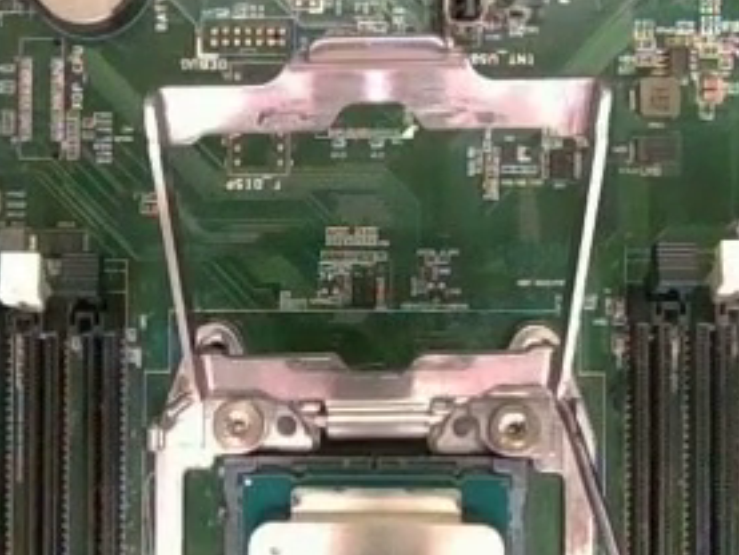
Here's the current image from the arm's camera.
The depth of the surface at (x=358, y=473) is 17.1 centimeters.
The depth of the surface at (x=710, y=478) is 18.4 centimeters.
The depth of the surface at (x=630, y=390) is 18.4 centimeters.
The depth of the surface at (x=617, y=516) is 18.4 centimeters.
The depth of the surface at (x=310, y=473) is 16.9 centimeters.
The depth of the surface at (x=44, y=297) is 16.9 centimeters.
